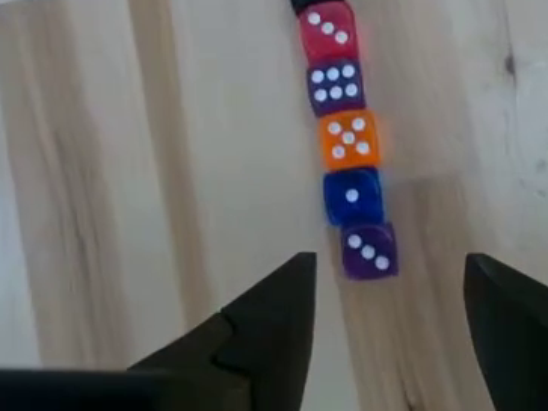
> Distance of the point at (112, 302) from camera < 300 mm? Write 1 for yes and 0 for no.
1
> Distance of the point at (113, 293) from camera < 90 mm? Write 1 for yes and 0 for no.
0
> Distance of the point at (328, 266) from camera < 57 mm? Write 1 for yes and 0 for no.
0
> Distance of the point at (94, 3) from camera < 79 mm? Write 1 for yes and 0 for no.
0
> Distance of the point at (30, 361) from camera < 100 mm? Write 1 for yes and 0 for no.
0
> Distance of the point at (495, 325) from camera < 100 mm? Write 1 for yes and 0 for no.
1
